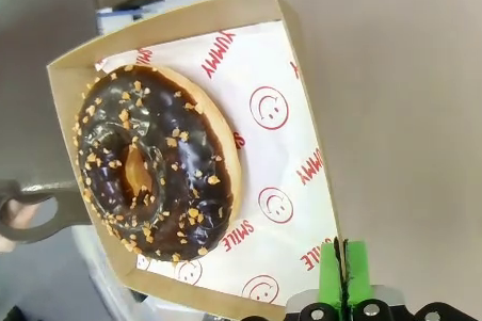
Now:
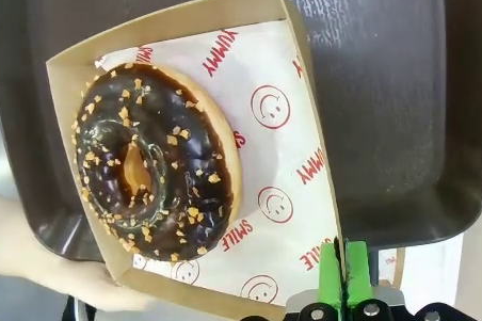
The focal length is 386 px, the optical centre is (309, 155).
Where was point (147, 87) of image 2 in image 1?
moved
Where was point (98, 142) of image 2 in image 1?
moved
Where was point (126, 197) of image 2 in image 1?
moved
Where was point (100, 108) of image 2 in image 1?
moved
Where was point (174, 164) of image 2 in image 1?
moved
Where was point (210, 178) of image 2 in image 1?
moved
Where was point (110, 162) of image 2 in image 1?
moved
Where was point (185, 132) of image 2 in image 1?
moved
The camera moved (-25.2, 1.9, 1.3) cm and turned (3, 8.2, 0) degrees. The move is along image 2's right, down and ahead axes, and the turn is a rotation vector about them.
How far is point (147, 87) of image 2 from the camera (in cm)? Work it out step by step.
In image 1: it moved, so can't triangulate
Estimated depth ≈ 13.9 cm
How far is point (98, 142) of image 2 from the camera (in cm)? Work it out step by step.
In image 1: it moved, so can't triangulate
Estimated depth ≈ 15.1 cm
